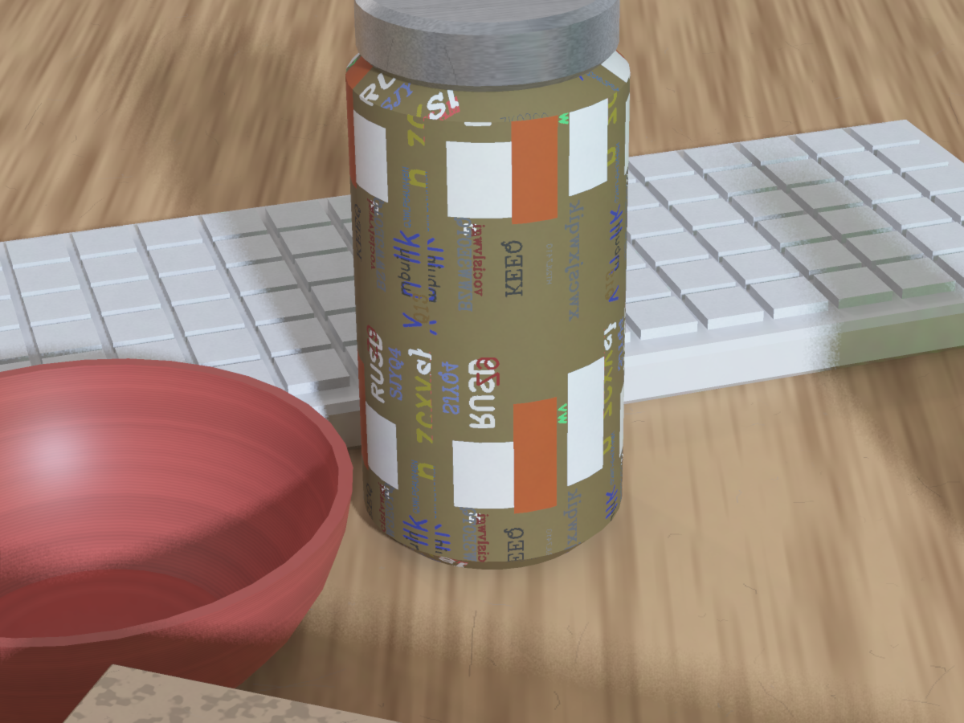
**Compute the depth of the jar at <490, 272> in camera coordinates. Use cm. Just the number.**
47.9

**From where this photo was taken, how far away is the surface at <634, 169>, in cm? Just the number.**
69.0

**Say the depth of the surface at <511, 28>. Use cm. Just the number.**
45.8

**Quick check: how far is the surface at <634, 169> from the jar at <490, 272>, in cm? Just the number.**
21.9

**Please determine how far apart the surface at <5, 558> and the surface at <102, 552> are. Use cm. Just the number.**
2.2

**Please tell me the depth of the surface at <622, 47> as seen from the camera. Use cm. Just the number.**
83.3

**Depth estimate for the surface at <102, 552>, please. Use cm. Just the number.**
51.6

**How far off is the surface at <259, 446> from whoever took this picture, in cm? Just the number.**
50.9

